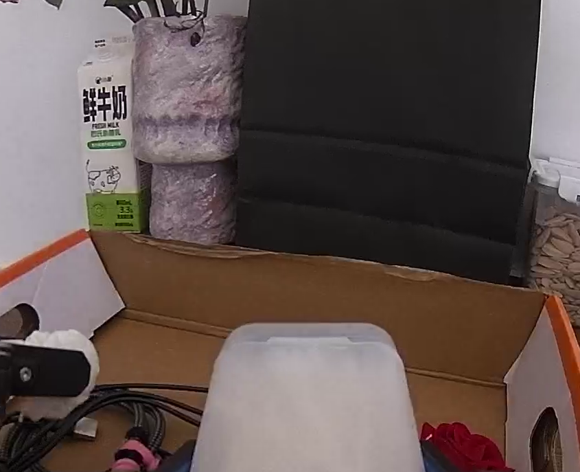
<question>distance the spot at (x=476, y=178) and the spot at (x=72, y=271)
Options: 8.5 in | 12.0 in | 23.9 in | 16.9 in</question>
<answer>12.0 in</answer>
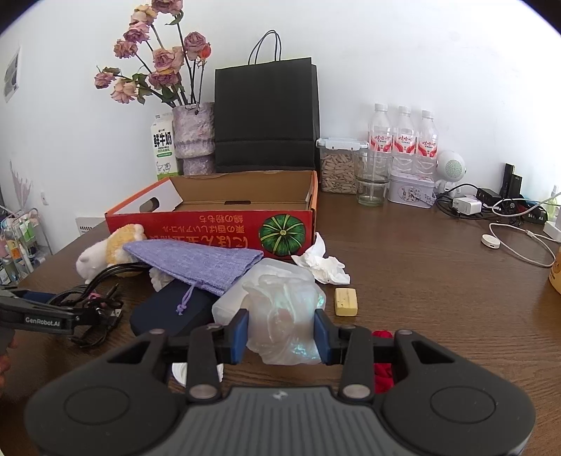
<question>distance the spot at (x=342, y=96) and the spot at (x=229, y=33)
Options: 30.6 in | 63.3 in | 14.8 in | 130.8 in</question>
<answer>14.8 in</answer>
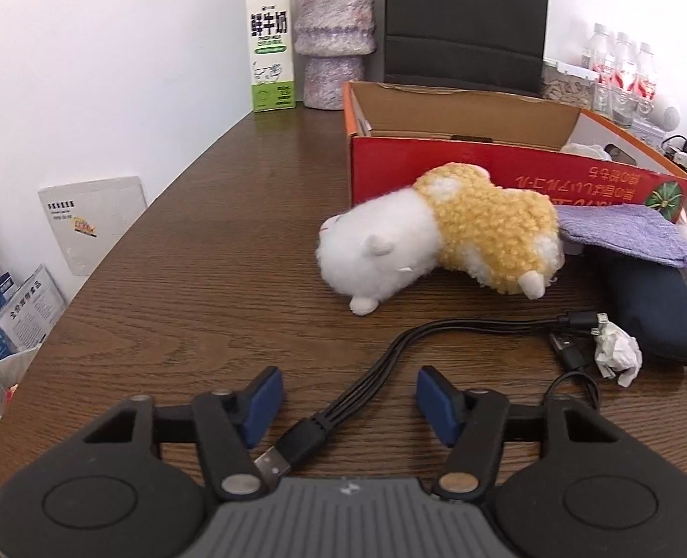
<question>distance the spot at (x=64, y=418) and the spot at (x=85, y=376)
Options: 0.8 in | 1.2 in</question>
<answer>1.2 in</answer>
